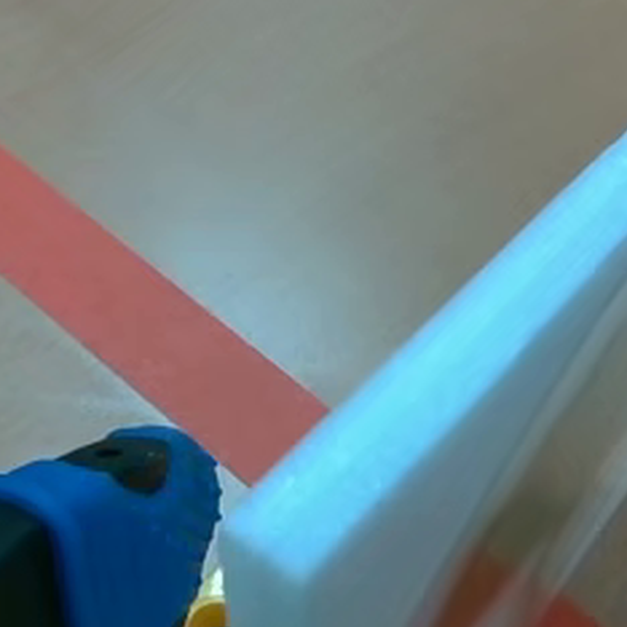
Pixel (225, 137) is 0.0 centimeters above the work surface.
